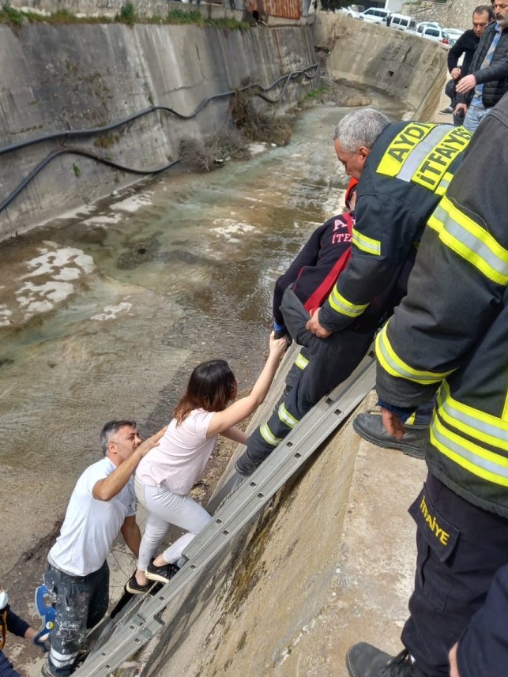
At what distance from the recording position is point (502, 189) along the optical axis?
1227 mm

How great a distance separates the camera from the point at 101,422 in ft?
22.7

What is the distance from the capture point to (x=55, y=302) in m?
9.14

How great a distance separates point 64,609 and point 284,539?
164cm

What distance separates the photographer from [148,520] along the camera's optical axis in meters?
3.86

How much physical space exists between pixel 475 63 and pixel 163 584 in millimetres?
5811

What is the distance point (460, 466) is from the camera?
1.38m

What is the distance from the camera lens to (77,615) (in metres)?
3.77

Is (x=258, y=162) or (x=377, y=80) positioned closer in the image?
(x=258, y=162)

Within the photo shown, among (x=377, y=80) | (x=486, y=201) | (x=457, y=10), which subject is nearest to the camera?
(x=486, y=201)

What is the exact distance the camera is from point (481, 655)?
1.07 m

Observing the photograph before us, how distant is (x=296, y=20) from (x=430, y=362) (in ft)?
107

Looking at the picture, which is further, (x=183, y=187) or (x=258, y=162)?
(x=258, y=162)

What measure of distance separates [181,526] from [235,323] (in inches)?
224

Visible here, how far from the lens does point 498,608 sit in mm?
1034

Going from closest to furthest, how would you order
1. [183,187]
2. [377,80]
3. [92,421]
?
[92,421] < [183,187] < [377,80]

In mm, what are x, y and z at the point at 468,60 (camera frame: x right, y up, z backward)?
(2471, 3199, -6610)

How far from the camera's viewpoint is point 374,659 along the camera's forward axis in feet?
6.25

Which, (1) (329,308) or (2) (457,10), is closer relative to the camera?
(1) (329,308)

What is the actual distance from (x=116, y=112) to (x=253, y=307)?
7077 mm

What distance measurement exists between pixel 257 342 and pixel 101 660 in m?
5.78

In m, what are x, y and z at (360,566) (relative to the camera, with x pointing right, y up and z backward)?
(0.41, -0.88, -2.29)

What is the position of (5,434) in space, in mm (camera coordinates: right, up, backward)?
(-2776, -1061, -6665)
